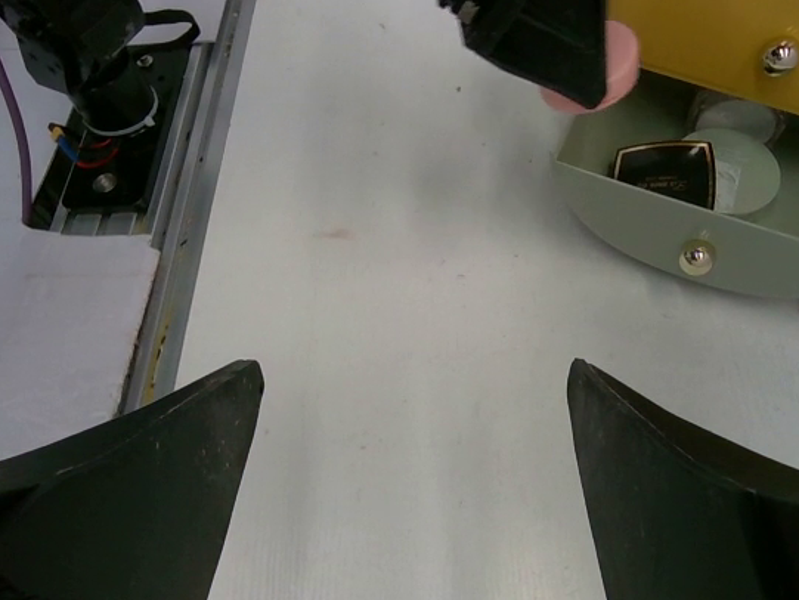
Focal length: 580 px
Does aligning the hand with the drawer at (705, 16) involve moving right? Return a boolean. True
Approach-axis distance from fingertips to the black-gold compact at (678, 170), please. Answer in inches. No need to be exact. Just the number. 9
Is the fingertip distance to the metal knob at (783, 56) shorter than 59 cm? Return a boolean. True
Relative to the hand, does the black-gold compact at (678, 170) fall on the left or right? right
